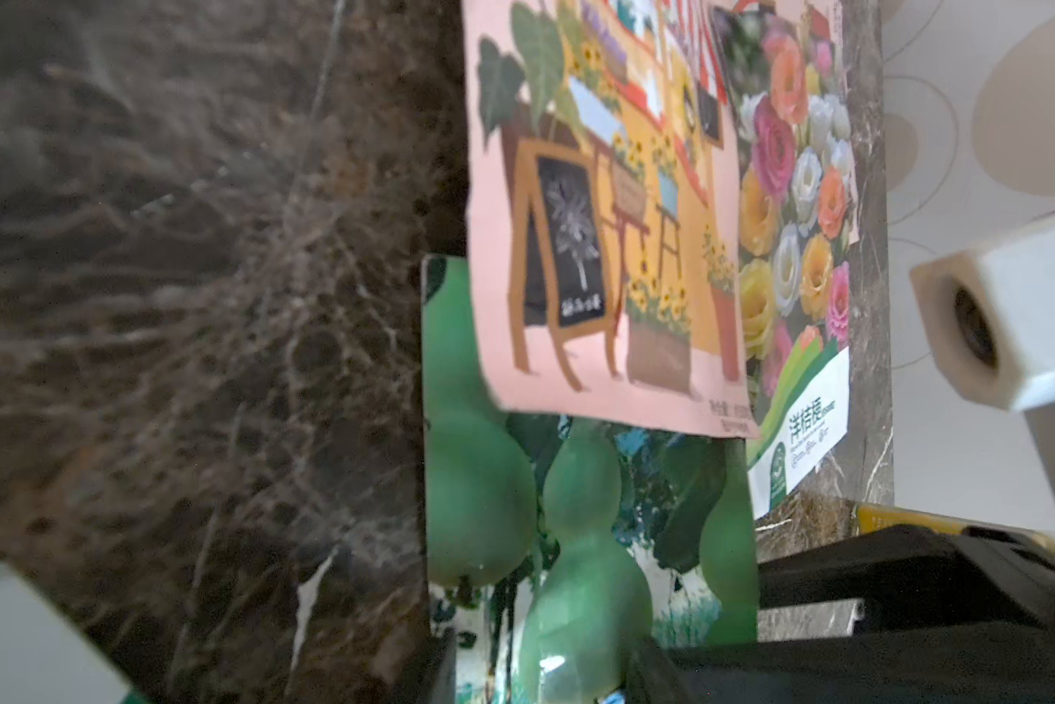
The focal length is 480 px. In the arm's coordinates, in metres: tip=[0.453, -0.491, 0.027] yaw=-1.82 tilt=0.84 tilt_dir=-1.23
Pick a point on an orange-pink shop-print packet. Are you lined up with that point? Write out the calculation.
Orange-pink shop-print packet: pixel (596, 221)
Where the gripper would land if lowered vertically: (503, 640)
Offset right in the picture ≈ 0.016 m
Offset up in the picture ≈ 0.084 m
Picture right, in the arm's axes = (cos(yaw), sin(yaw)) = (cos(-1.82), sin(-1.82)) = (-0.247, -0.969)
Picture up, in the arm's axes = (-sin(yaw), cos(yaw)) = (0.969, -0.247)
Move = offset right · picture right + offset up · picture up = 0.016 · (-0.247, -0.969) + 0.084 · (0.969, -0.247) = (0.077, -0.036) m
Goal = tip + move = (0.453, -0.491) + (0.077, -0.036) = (0.530, -0.527) m
Distance to move = √(0.077² + (-0.036)²) = 0.085 m
Lined up (within 0.02 m)? 0.085 ≥ 0.02, so no
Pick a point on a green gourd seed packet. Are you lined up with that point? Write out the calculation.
Green gourd seed packet: pixel (585, 497)
Where the gripper would land if lowered vertically: (503, 640)
Offset right in the picture ≈ 0.022 m
Offset up in the picture ≈ 0.026 m
Picture right, in the arm's axes = (cos(yaw), sin(yaw)) = (cos(-1.82), sin(-1.82)) = (-0.247, -0.969)
Picture up, in the arm's axes = (-sin(yaw), cos(yaw)) = (0.969, -0.247)
Move = offset right · picture right + offset up · picture up = 0.022 · (-0.247, -0.969) + 0.026 · (0.969, -0.247) = (0.020, -0.028) m
Goal = tip + move = (0.453, -0.491) + (0.020, -0.028) = (0.473, -0.519) m
Distance to move = √(0.020² + (-0.028)²) = 0.034 m
Lined up (within 0.02 m)? 0.034 ≥ 0.02, so no
